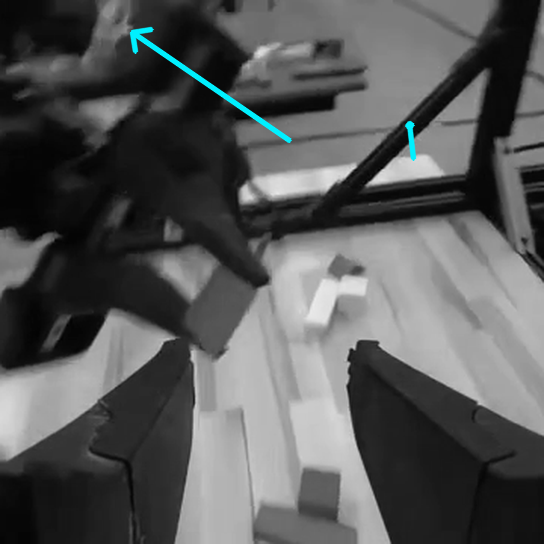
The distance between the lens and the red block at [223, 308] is 19.9 centimeters.
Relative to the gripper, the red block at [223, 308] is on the left.
